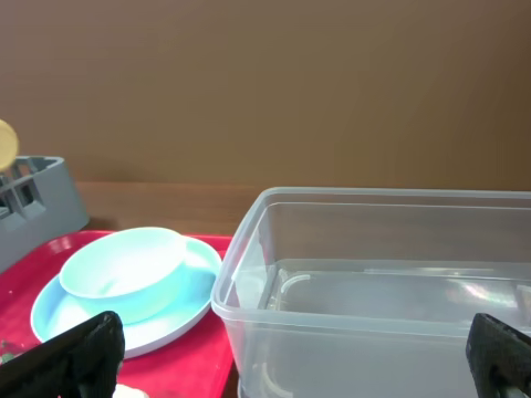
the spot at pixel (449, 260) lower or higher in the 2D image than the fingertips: higher
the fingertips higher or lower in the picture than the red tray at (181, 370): higher
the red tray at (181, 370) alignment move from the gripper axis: 10 cm to the left, 18 cm down
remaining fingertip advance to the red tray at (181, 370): 14 cm
